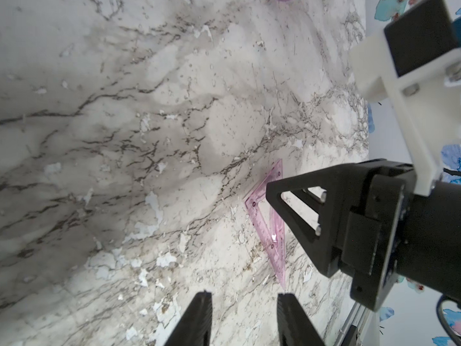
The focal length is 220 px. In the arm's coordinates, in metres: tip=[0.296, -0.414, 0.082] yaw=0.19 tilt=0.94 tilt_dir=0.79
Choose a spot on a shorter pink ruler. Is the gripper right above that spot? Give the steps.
Shorter pink ruler: at (269, 232)
Spot straight below the gripper: (168, 265)
Offset right in the picture ≈ 0.109 m
Offset up in the picture ≈ 0.002 m
Picture right, in the arm's axes = (cos(yaw), sin(yaw)) = (cos(0.19), sin(0.19)) = (0.982, 0.189)
Picture up, in the arm's axes = (-sin(yaw), cos(yaw)) = (-0.189, 0.982)
Move = offset right · picture right + offset up · picture up = 0.109 · (0.982, 0.189) + 0.002 · (-0.189, 0.982) = (0.107, 0.023) m
New position = tip + move = (0.296, -0.414) + (0.107, 0.023) = (0.403, -0.391) m
Distance to move = √(0.107² + 0.023²) = 0.109 m
Lined up (within 0.02 m)? 0.109 ≥ 0.02, so no
